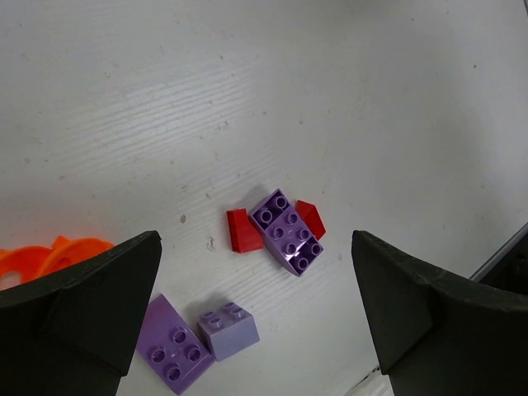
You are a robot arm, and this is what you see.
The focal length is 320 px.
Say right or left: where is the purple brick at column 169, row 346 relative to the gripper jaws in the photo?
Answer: Left
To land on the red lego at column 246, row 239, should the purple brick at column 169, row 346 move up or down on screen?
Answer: Up
